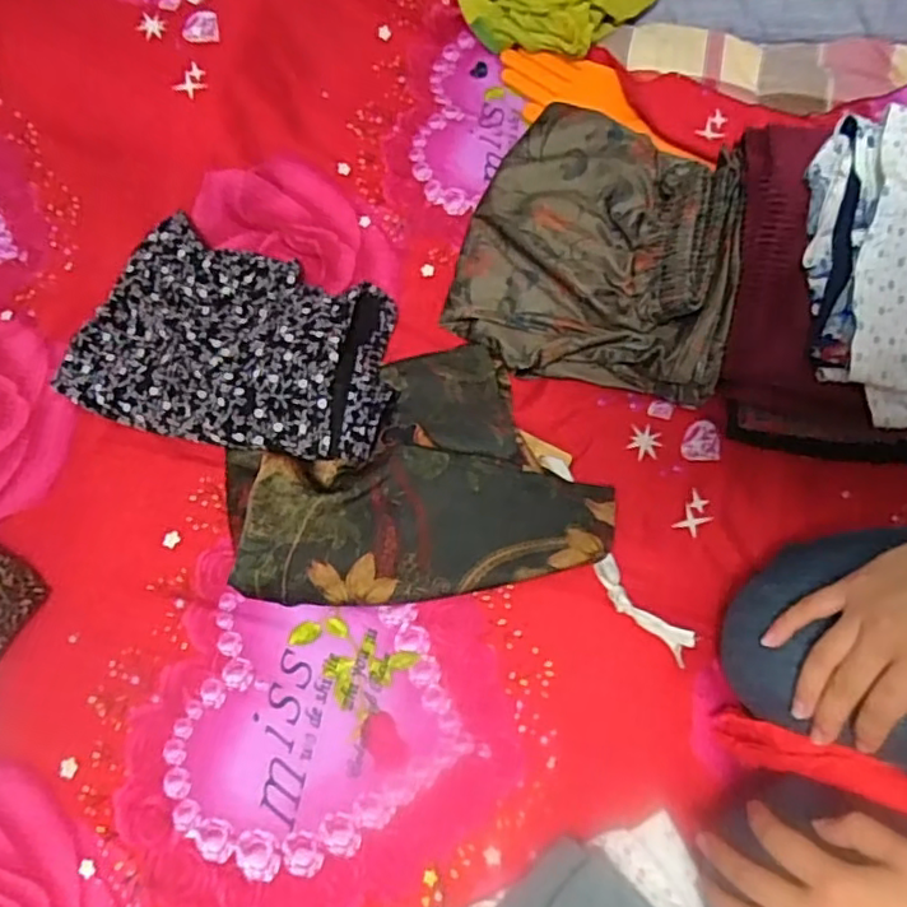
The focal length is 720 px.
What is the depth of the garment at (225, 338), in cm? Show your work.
Opposite edges: (99, 305), (390, 416)
Physical size: about 27.7 cm
Apparent size = sqrt((390 - 99)^2 + (416 - 305)^2) = 311 px
Depth = focal length * physical size / apparent size = 720 * 27.7 / 311 = 64.1 cm
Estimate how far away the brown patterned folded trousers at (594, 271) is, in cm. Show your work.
Opposite edges: (469, 223), (736, 296)
Physical size: about 25.4 cm
Apparent size = sqrt((736 - 469)^2 + (296 - 223)^2) = 277 px
Depth = focal length * physical size / apparent size = 720 * 25.4 / 277 = 66.0 cm
